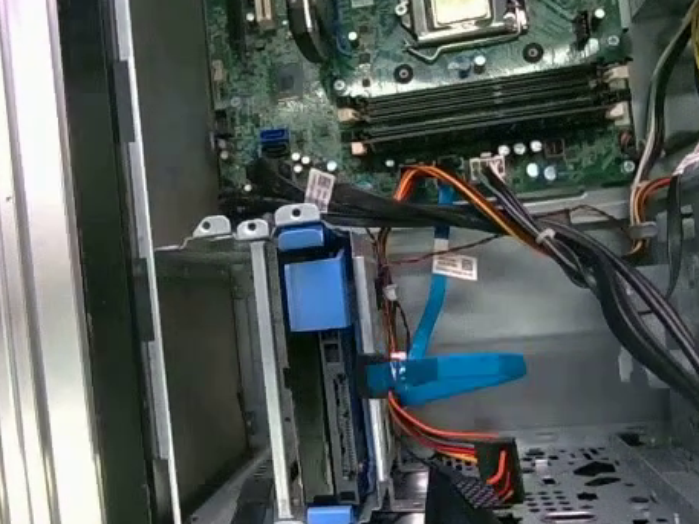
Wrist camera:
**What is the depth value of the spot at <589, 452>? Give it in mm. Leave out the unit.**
344

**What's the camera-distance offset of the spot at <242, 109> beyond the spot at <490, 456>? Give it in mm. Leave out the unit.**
149

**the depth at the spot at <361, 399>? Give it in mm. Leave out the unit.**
241

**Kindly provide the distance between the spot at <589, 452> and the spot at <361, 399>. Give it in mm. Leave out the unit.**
174

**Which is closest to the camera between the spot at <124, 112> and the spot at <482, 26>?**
spot at <124, 112>

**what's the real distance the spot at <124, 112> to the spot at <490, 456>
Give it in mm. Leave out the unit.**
192

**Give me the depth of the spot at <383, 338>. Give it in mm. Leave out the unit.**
291

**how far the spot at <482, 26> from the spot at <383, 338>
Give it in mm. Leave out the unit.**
197

